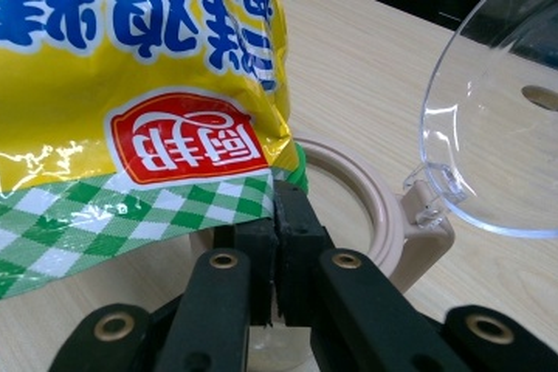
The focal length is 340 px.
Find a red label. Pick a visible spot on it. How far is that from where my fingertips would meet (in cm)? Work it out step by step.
Where the fingertips would meet: at (263, 211), depth: about 11.2 cm
Red label: at (183, 135), depth: about 9.1 cm
Ahead = object depth - fingertip depth = 9.1 - 11.2 = -2.1 cm
Right of the fingertips: about -2.3 cm
Down from the fingertips: about -2.2 cm
Straight-line distance = sqrt(ahead^2 + right^2 + down^2) = sqrt((-2.1)^2 + (-2.3)^2 + (-2.2)^2) = 3.8 cm
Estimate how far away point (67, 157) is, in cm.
8.2
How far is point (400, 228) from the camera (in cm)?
12.3
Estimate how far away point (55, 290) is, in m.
0.191
